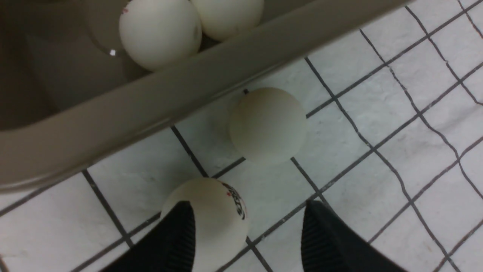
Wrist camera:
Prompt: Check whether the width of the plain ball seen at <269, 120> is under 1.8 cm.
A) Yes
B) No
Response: B)

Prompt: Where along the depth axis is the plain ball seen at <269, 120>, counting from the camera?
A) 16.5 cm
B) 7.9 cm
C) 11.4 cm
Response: A)

